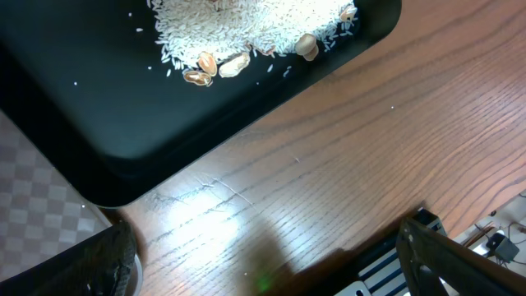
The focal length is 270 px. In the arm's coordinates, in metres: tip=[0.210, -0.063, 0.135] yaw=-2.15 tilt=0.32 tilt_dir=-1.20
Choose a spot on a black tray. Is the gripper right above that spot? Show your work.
Black tray: at (121, 127)
Going straight down, the gripper lands at: (229, 158)
Error right in the image ≈ -0.087 m
Error up in the image ≈ 0.029 m
Image right, in the arm's axes = (cos(yaw), sin(yaw)) = (cos(-2.15), sin(-2.15)) = (-0.547, -0.837)
Image up, in the arm's axes = (-sin(yaw), cos(yaw)) = (0.837, -0.547)
Move = error right × image right + error up × image up = -0.087 × (-0.547, -0.837) + 0.029 × (0.837, -0.547) = (0.072, 0.057) m
Goal = tip + move = (0.210, -0.063) + (0.072, 0.057) = (0.282, -0.006) m
Distance to move = √(0.072² + 0.057²) = 0.092 m
Lined up (within 0.02 m)? 0.092 ≥ 0.02, so no
